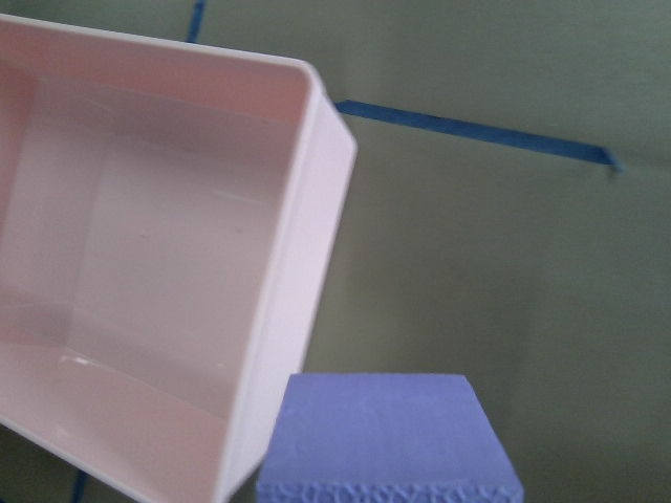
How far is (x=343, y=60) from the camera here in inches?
13.54

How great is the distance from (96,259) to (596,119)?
1.247 feet

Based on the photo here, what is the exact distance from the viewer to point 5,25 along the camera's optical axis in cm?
31.5

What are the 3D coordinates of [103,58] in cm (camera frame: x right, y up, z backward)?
(-15.7, 12.9, -32.6)

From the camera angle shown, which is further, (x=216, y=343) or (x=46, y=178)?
(x=46, y=178)

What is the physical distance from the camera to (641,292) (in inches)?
11.05

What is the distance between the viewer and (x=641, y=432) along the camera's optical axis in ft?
0.911

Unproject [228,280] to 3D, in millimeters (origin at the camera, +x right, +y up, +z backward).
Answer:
(-81, -23, -360)

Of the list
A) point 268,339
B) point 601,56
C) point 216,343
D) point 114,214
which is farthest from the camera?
point 114,214

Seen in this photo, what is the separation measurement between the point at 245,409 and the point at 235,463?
0.031 meters

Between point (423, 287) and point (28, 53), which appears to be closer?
point (423, 287)

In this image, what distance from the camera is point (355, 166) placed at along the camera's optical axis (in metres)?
0.337

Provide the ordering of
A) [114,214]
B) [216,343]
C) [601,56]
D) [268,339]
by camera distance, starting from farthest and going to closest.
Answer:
[114,214]
[216,343]
[601,56]
[268,339]

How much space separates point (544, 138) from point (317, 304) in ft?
0.600

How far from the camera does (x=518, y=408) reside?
0.298 metres

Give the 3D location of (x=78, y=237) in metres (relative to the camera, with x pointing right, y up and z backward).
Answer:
(-0.217, 0.011, -0.407)

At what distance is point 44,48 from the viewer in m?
0.345

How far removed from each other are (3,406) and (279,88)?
26.4 cm

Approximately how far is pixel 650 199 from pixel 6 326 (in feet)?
1.647

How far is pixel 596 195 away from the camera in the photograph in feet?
0.952

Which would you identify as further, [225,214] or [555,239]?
[225,214]

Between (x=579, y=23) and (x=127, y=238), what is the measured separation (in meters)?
0.356

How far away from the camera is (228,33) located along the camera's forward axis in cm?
37.4
